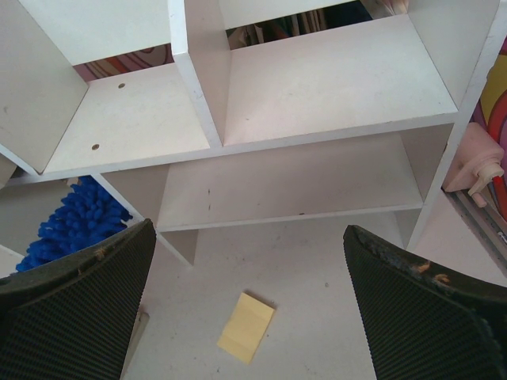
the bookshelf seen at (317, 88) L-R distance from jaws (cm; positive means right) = 5.7
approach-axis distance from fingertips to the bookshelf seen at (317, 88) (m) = 0.167
